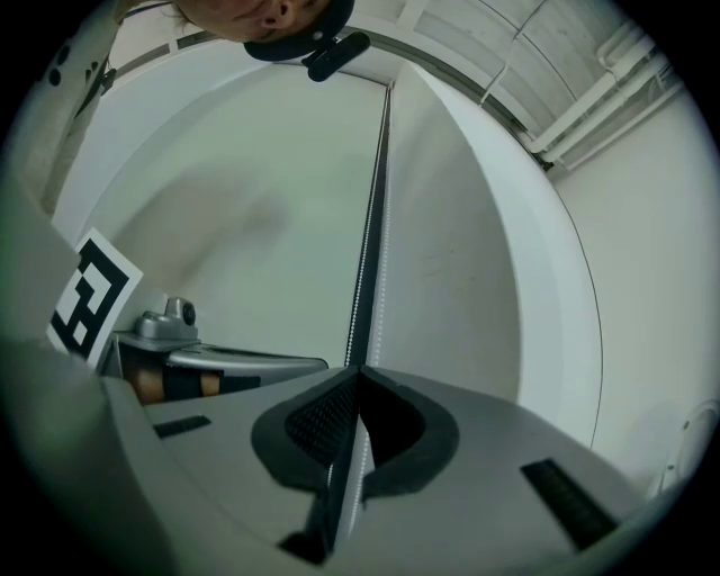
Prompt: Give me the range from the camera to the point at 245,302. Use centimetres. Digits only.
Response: 21.1

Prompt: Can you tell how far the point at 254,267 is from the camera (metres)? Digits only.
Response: 0.226

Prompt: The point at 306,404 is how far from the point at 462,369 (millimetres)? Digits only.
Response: 109

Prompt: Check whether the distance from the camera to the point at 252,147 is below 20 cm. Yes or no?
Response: no

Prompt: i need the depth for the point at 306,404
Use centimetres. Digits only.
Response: 6.3

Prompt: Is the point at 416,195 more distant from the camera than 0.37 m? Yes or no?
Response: no

